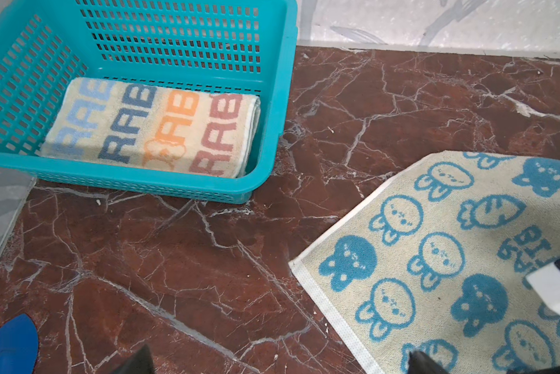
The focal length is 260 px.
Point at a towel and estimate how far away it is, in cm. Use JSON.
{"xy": [121, 124], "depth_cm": 33.8}
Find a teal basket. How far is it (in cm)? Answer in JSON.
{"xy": [197, 37], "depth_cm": 36.7}
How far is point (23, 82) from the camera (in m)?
0.328
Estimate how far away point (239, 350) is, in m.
0.276
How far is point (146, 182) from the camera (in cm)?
22.8
